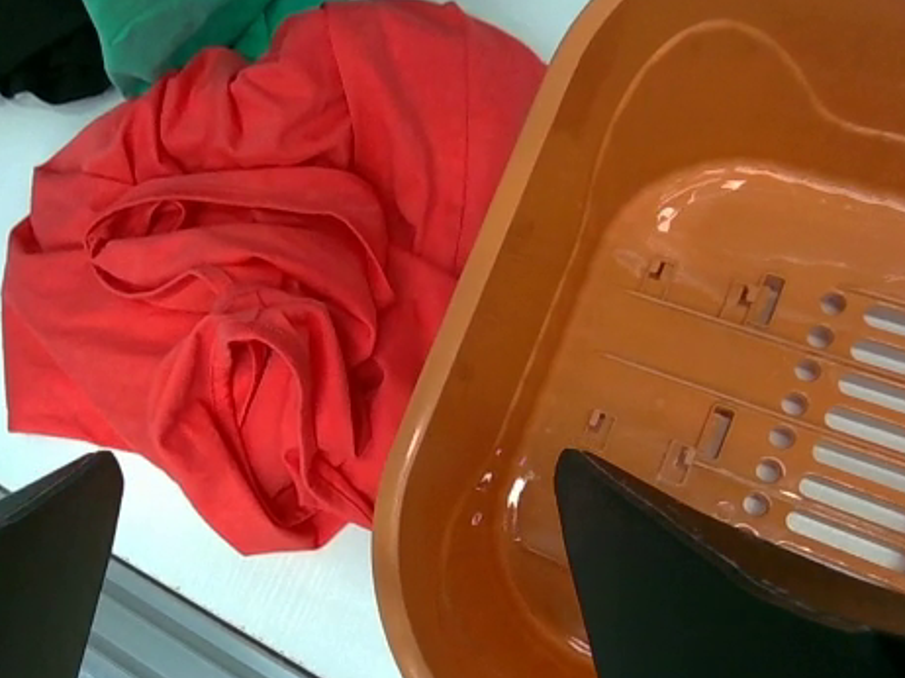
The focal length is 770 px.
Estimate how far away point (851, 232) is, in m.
0.33
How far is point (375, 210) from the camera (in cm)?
39.1
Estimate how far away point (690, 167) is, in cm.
34.7
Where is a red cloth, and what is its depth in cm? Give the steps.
Pixel: (236, 257)
Edge pixels: (158, 462), (334, 5)
Size in the image = √((334 − 158)² + (462 − 5)²) = 490 px
Actual size ≈ 23.8 cm
Depth = focal length × actual size / size in the image = 770 × 23.8 / 490 = 37.4 cm
